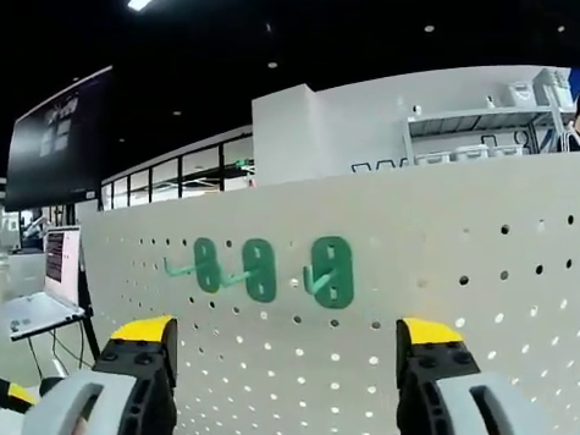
* **greater camera distance (the surface at (89, 143), the surface at (486, 82)):** The surface at (486, 82)
* **nearer to lens (the surface at (347, 152) / the surface at (172, 202)):** The surface at (172, 202)
* **the surface at (374, 148) depth:** 8ft
* **greater camera distance (the surface at (425, 157), the surface at (215, 401)):** The surface at (425, 157)
* **line length the surface at (172, 202) to the surface at (425, 157):** 7ft
